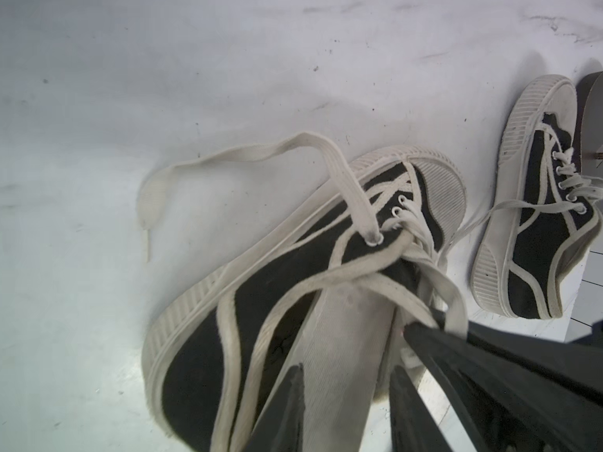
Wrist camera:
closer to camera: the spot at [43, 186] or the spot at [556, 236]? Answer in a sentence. Looking at the spot at [43, 186] and the spot at [556, 236], what sits nearer the lens is the spot at [43, 186].
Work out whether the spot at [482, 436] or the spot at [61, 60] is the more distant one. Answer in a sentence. Comparing how far the spot at [482, 436] and the spot at [61, 60] are from the camera, the farther is the spot at [61, 60].
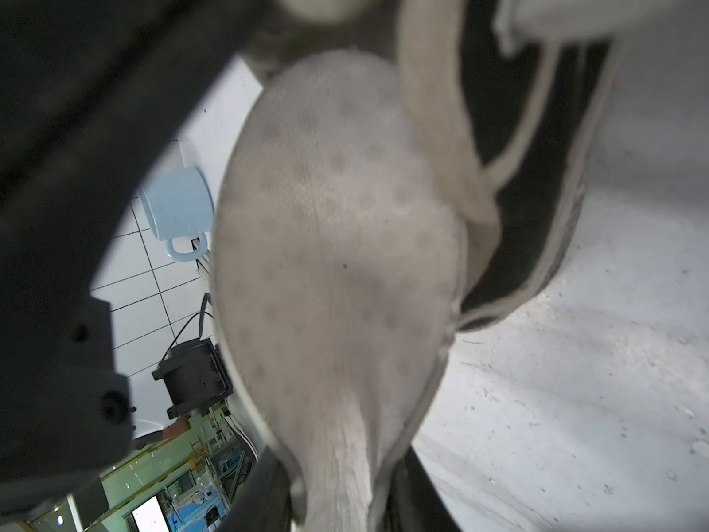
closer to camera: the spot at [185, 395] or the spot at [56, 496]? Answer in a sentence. Looking at the spot at [185, 395] and the spot at [56, 496], what sits nearer the lens is the spot at [56, 496].
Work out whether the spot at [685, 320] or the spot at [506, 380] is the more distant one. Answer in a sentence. Comparing how far the spot at [685, 320] and the spot at [506, 380] are from the camera, the farther is the spot at [506, 380].
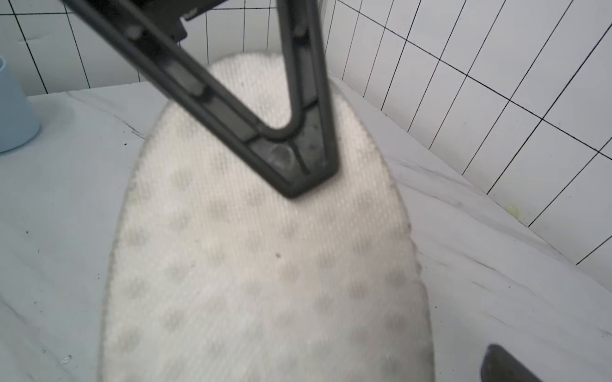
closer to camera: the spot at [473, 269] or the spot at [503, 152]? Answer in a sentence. Looking at the spot at [473, 269] and the spot at [503, 152], what sits nearer the lens is the spot at [473, 269].
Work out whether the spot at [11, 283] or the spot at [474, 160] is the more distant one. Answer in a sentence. Comparing how far the spot at [11, 283] and the spot at [474, 160] are from the camera, the farther is the spot at [474, 160].
